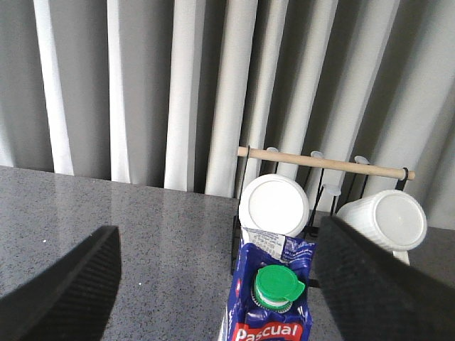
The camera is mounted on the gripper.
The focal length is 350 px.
Input: Please work out how wide the green cap located at (279, 287) is. Answer in metres.
Output: 0.032 m
Input: Which is nearer to the camera, would you say: the cup located at (389, 217) or the green cap located at (279, 287)?
Output: The green cap
